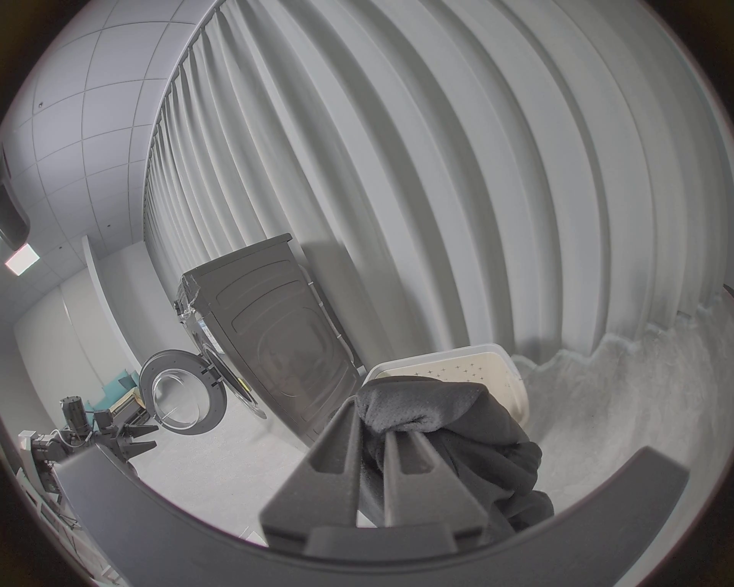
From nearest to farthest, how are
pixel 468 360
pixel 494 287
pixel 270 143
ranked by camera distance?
1. pixel 468 360
2. pixel 494 287
3. pixel 270 143

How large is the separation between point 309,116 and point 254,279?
0.649 meters

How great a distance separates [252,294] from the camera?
21.90 inches

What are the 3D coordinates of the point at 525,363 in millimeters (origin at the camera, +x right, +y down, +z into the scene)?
(685, 304, 697)

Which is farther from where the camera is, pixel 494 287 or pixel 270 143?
pixel 270 143

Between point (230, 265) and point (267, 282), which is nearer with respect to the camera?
point (230, 265)

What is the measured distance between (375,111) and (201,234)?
1456mm

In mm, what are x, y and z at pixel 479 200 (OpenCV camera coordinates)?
(337, -281, 520)

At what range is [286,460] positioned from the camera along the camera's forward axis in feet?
2.315

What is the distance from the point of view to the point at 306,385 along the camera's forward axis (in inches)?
25.20

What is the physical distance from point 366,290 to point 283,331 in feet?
1.134

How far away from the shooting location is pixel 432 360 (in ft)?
1.763

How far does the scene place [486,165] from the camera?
470 millimetres

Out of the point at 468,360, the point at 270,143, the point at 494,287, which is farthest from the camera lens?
the point at 270,143

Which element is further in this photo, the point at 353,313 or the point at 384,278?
the point at 353,313

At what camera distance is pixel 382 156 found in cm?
54.4

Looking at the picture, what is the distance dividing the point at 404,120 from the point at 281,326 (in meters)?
0.762

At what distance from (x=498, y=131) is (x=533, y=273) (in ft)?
1.432

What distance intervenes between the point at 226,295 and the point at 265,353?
0.205 metres

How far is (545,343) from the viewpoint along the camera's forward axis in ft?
1.916

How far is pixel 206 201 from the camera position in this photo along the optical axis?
41.64 inches

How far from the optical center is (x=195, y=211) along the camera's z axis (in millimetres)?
1151

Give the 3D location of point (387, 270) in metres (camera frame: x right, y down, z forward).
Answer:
(0.078, -0.093, 0.797)
